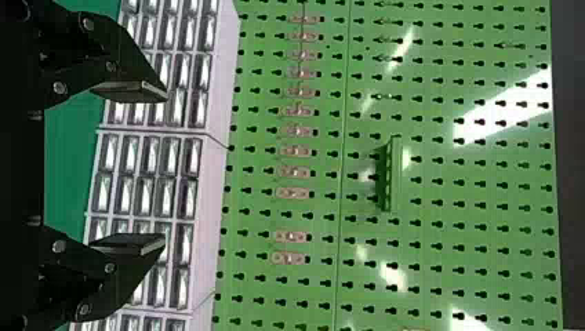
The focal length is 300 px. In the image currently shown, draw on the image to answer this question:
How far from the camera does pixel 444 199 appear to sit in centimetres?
68.8

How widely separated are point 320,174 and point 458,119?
14.11 inches

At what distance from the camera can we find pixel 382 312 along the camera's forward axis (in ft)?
2.169

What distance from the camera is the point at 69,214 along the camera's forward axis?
1.730 ft

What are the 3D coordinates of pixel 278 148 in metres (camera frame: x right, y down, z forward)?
(-0.038, -0.048, 0.719)

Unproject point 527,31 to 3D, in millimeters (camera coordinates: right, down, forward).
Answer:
(580, -340, 730)

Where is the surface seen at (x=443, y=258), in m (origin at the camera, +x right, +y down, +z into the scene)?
(0.339, 0.205, 0.671)

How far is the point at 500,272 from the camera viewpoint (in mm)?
672

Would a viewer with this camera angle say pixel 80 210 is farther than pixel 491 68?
No

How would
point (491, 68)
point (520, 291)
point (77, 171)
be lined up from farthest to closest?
1. point (491, 68)
2. point (520, 291)
3. point (77, 171)

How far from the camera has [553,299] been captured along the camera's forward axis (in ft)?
2.166

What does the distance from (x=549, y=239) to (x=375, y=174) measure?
41.4cm

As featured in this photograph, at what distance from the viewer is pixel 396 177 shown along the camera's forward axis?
0.622 m

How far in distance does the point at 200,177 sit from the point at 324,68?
0.409 m

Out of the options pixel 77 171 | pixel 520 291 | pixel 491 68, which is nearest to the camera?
pixel 77 171

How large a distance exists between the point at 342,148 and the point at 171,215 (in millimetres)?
403

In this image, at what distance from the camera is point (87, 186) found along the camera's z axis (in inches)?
22.26

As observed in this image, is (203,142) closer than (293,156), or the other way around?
(203,142)

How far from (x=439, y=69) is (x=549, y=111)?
0.901ft

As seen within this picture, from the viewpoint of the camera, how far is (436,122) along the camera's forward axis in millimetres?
712

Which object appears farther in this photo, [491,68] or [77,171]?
[491,68]

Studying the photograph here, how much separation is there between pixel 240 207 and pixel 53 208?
350mm

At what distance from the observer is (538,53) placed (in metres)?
0.722
